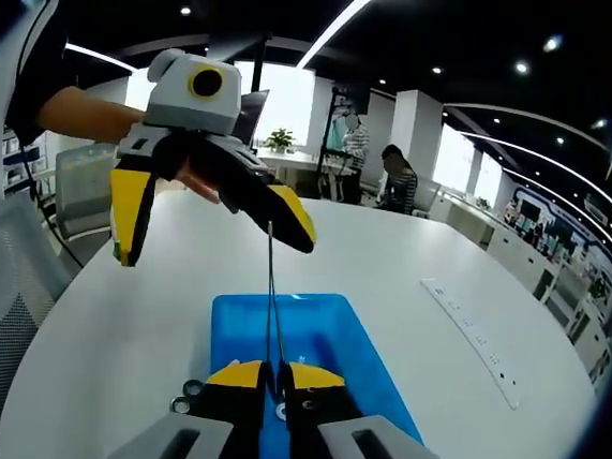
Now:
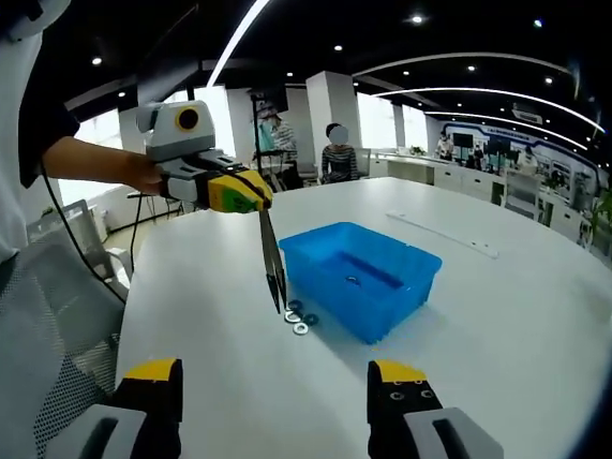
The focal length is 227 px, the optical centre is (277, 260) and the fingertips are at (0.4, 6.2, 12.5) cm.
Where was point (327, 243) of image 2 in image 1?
[302, 317]
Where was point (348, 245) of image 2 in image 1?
[333, 330]
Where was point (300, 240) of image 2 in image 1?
[254, 303]
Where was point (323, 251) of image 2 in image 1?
[293, 325]
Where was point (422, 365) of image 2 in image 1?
out of view
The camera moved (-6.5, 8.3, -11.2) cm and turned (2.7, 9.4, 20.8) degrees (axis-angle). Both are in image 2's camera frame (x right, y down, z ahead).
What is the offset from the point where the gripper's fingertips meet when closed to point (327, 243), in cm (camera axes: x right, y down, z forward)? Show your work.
Same point in image 1: (302, 317)
Lens distortion: small
Corrected for the turn = (302, 317) rotated by (-2.7, -9.4, -20.8) degrees = (286, 322)
Shift in y = 322 − 243 = 79 px
Pixels from centre = 322 − 260 = 62 px
Depth = (focal length × move down − pixels from centre × move ahead) ÷ shift = (227 × 8.3 − 62 × (-11.2)) ÷ 79 = (1884.1 − (-694.4)) ÷ 79 = 2578.5 ÷ 79 = 32.6 cm
Right of the camera ≈ 7.4 cm
Down from the camera ≈ -2.5 cm
Offset = (right, down, depth) − fingertips = (7.4, -2.5, 32.6) − (0.4, 6.2, 12.5) = (7.0, -8.7, 20.1) cm
Between the fingers? no
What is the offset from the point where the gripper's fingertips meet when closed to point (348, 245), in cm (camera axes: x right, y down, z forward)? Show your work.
Same point in image 1: (333, 330)
Lens distortion: small
Corrected for the turn = (333, 330) rotated by (-2.7, -9.4, -20.8) degrees = (318, 322)
Shift in y = 322 − 245 = 77 px
Pixels from centre = 322 − 260 = 62 px
Depth = (focal length × move down − pixels from centre × move ahead) ÷ shift = (227 × 8.3 − 62 × (-11.2)) ÷ 77 = (1884.1 − (-694.4)) ÷ 77 = 2578.5 ÷ 77 = 33.5 cm
Right of the camera ≈ 11.0 cm
Down from the camera ≈ -2.4 cm
Offset = (right, down, depth) − fingertips = (11.0, -2.4, 33.5) − (0.4, 6.2, 12.5) = (10.6, -8.6, 21.0) cm
Between the fingers? no
